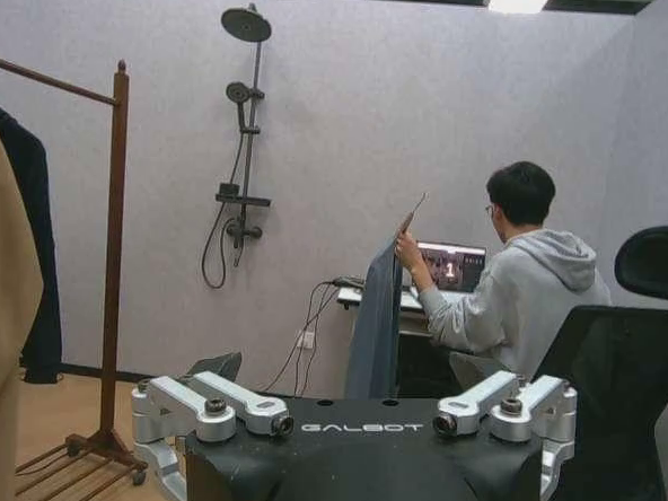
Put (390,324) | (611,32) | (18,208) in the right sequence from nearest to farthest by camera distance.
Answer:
(18,208) < (390,324) < (611,32)

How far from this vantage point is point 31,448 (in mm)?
1796

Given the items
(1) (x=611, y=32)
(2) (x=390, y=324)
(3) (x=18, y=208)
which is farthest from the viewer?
(1) (x=611, y=32)

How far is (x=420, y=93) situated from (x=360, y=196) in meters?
0.593

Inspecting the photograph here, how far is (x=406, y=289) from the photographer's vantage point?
2108 mm

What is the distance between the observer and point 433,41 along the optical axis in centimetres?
221.1

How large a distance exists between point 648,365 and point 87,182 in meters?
2.628

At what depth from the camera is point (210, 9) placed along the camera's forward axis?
2.316m

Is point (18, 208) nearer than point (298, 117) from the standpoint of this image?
Yes

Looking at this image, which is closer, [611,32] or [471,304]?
[471,304]

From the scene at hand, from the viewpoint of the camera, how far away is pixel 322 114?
229.0 centimetres

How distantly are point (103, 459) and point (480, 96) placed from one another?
2.318 meters

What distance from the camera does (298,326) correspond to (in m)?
2.387

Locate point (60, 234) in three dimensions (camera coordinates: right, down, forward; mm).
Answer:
(-1548, -93, 2475)

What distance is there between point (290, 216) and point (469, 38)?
1.246 metres

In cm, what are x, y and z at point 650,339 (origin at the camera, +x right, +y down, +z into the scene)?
(73.4, 20.6, 103.2)

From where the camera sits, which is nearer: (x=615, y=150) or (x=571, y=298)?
(x=571, y=298)

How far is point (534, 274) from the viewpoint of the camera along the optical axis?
4.030 ft

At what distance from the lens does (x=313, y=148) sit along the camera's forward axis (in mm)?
2308

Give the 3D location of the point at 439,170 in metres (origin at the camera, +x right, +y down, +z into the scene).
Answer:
(0.533, -0.401, 2.257)

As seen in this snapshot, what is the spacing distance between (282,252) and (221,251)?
1.100 feet

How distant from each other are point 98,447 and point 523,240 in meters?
1.715

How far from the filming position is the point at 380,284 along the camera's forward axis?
130.8 cm
